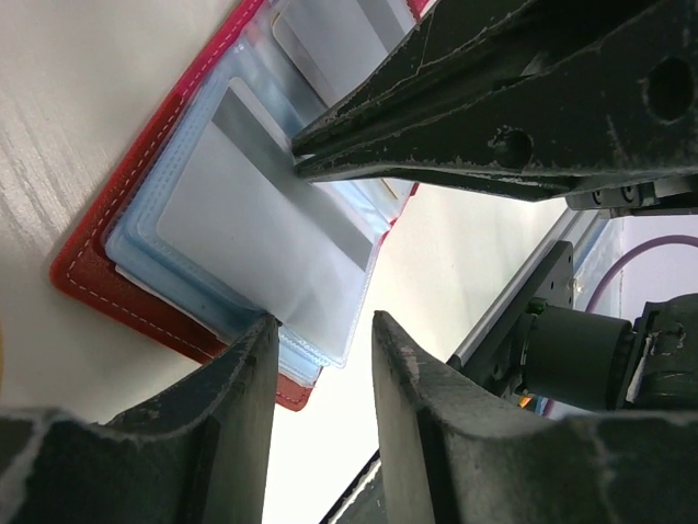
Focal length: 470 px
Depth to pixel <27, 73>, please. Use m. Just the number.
0.098
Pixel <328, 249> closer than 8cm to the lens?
Nope
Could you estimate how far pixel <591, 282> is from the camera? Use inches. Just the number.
18.5
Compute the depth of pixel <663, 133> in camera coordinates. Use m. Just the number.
0.063
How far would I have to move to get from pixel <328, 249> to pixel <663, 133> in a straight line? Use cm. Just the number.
11.6
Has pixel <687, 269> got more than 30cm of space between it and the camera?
Yep
